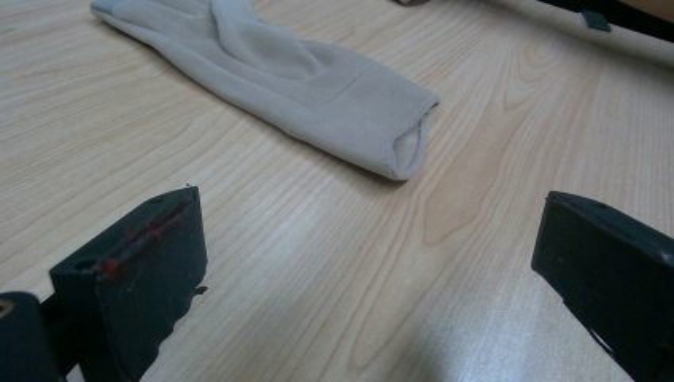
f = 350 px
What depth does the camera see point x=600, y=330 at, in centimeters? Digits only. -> 7.1
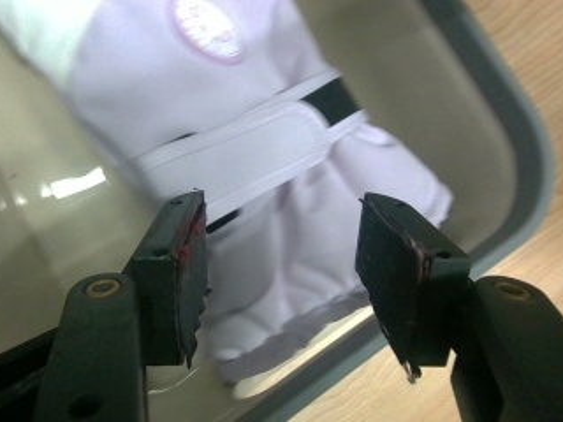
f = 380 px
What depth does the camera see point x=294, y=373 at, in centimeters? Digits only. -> 11.4
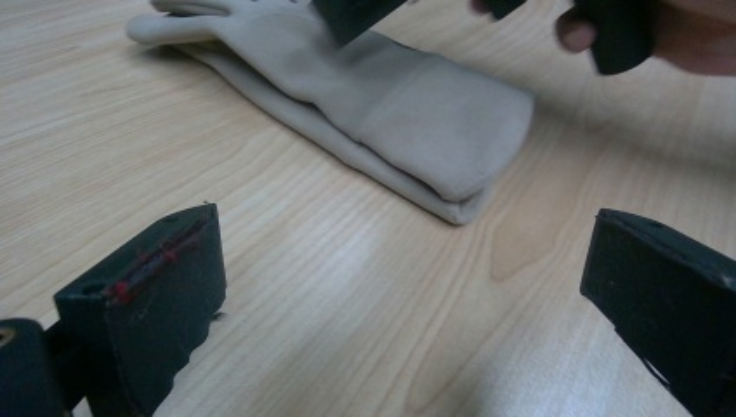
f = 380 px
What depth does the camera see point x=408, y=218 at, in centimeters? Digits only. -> 16.2
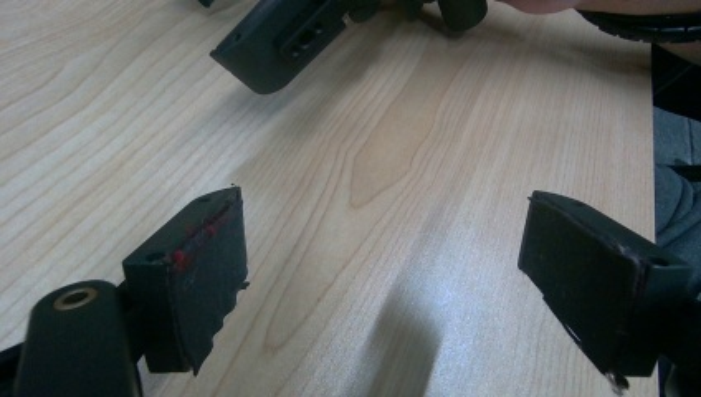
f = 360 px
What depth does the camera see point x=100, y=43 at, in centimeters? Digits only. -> 15.6
